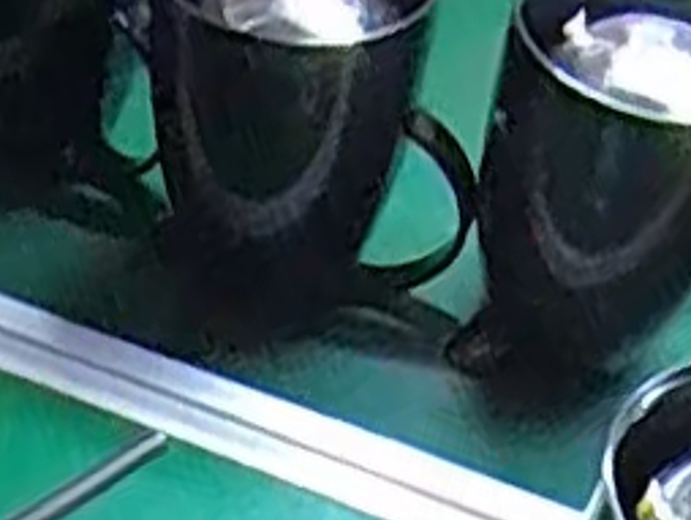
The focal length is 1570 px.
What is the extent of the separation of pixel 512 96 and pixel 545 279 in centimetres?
10.4

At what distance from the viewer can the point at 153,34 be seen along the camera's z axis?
73.0 centimetres

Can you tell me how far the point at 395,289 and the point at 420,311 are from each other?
1.7 centimetres

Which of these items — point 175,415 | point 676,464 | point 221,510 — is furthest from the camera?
point 175,415

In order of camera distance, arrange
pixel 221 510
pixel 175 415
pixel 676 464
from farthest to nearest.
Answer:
pixel 175 415 > pixel 221 510 > pixel 676 464

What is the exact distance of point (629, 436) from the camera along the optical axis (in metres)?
0.528

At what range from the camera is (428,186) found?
762mm

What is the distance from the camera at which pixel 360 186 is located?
0.776 m

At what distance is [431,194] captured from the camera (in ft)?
2.511

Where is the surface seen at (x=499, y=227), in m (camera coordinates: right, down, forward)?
(0.074, -0.016, 0.763)

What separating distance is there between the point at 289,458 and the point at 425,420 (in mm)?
110

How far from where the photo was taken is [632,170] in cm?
72.1

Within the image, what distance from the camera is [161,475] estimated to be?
68.8cm

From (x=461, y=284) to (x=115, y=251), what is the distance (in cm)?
21.3

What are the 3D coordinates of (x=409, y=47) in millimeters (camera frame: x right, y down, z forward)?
(28, -94, 706)

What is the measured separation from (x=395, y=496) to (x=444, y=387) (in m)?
0.101

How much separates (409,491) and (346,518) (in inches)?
1.42

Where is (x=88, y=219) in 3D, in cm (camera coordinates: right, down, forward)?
(-14.2, -2.2, 86.7)

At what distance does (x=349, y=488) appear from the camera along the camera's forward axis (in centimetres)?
74.1

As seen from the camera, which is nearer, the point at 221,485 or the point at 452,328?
the point at 221,485

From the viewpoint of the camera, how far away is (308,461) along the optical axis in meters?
0.752

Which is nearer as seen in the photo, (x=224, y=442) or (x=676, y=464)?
(x=676, y=464)

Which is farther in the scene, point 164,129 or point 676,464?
point 164,129
